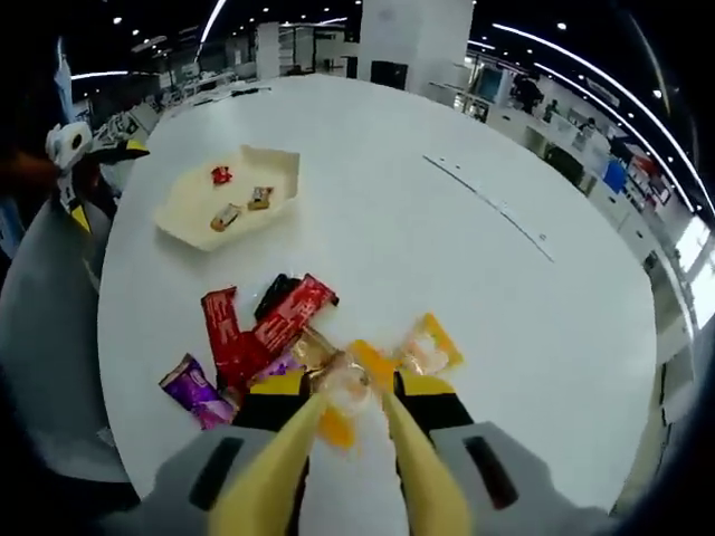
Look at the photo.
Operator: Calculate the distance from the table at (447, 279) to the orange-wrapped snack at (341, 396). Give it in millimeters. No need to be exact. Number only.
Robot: 154
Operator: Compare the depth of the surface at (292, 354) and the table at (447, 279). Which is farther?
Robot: table at (447, 279)
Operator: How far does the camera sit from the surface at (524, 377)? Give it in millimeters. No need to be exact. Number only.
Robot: 163
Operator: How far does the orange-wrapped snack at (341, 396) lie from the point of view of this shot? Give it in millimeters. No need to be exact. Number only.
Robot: 141
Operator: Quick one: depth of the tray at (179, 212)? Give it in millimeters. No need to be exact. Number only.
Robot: 250
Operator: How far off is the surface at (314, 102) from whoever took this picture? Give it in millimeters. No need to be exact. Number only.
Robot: 637
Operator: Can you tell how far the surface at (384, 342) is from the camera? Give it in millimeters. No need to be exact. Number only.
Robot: 183
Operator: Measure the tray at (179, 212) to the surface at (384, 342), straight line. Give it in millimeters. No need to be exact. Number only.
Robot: 306
